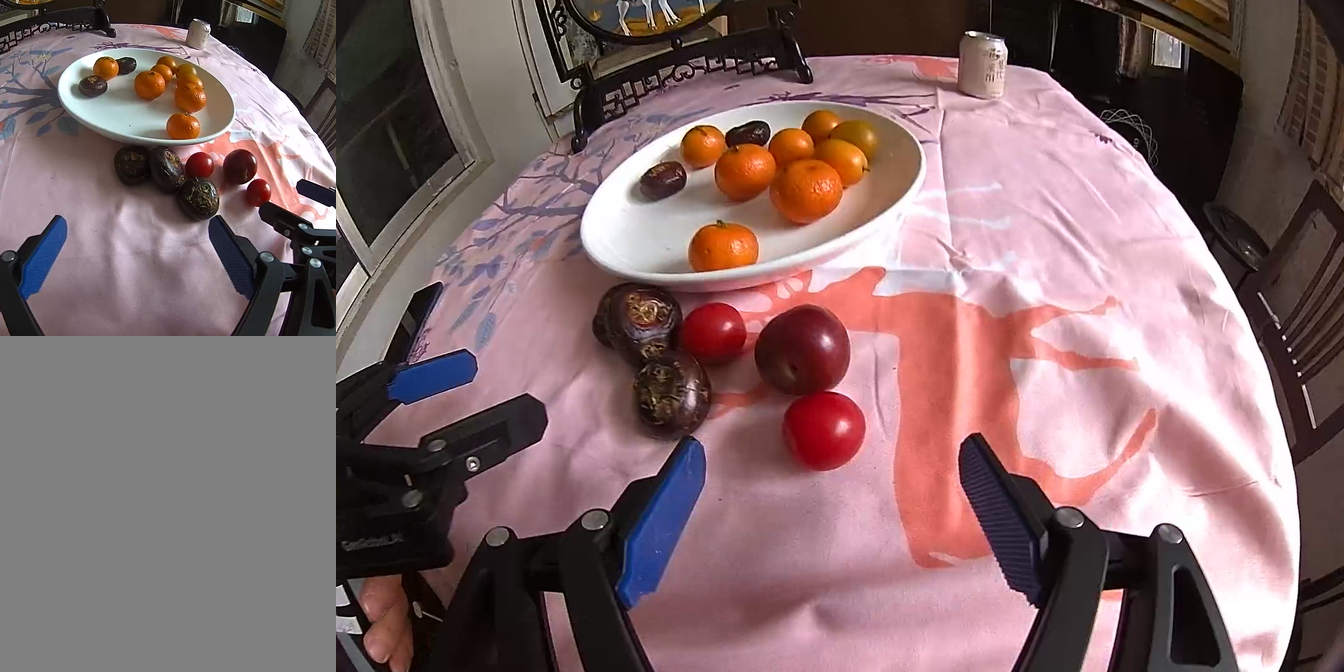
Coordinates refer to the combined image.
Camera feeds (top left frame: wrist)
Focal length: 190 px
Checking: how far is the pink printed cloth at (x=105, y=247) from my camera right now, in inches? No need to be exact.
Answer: 6
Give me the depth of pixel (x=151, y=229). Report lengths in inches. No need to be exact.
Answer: 6
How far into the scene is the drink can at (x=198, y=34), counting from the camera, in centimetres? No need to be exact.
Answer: 46
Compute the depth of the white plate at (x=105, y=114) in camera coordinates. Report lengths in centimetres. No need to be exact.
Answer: 23
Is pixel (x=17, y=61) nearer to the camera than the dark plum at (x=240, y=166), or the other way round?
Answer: dark plum at (x=240, y=166)
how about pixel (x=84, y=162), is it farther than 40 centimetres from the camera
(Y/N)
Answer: N
